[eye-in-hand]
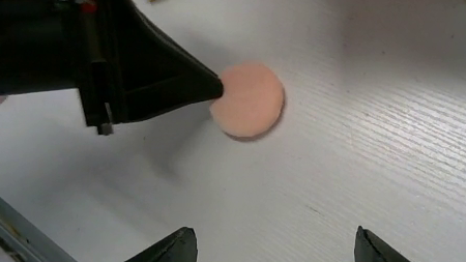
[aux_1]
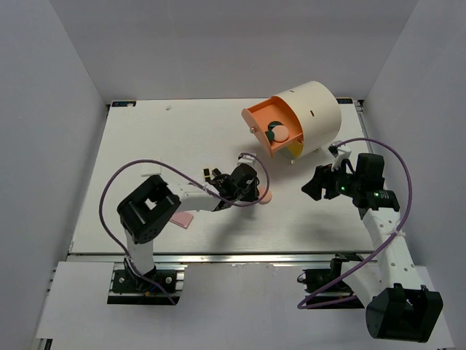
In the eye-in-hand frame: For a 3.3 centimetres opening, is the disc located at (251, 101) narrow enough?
no
